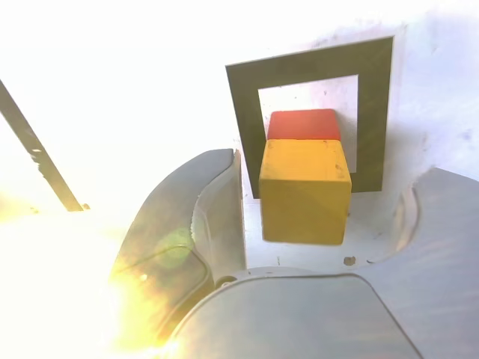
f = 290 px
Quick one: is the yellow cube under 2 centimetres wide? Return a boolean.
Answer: false
